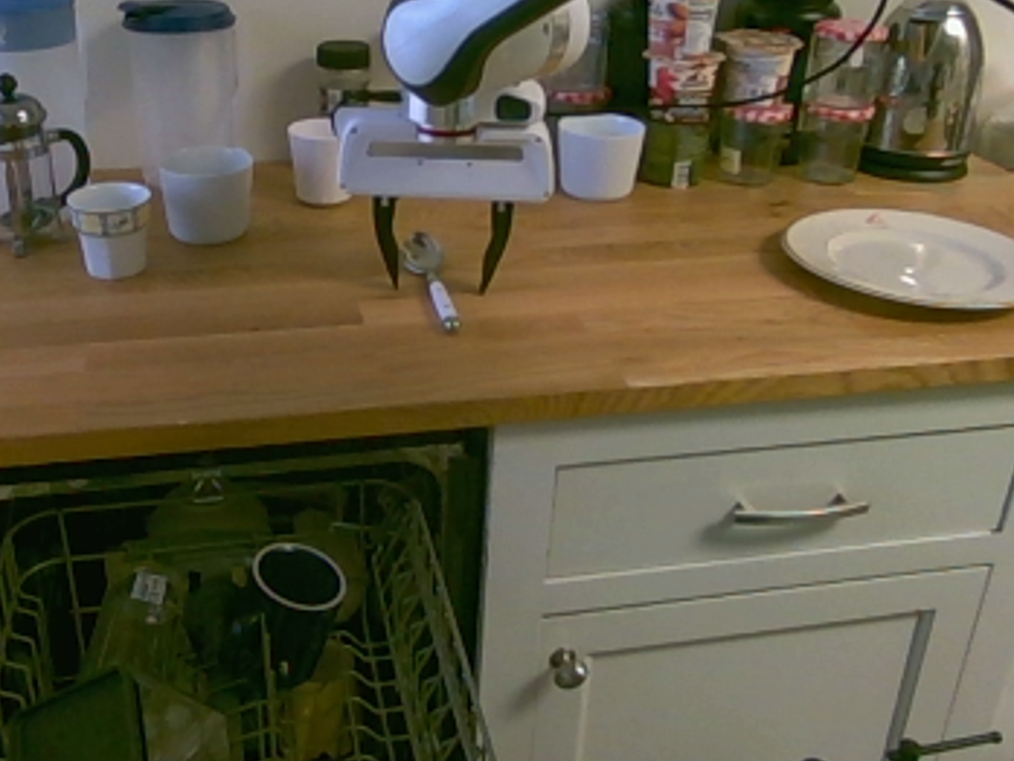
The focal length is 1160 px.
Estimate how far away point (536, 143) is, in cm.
103.0
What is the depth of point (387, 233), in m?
1.103
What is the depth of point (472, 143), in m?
1.048
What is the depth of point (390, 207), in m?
1.091
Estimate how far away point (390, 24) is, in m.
0.885
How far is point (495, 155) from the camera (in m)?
1.050
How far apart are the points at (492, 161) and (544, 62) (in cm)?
14.8
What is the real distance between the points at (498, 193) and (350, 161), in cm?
13.9
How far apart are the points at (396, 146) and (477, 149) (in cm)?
7.4
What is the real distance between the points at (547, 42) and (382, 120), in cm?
19.4
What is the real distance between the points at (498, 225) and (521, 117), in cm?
11.4
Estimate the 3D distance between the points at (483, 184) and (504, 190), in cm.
1.9
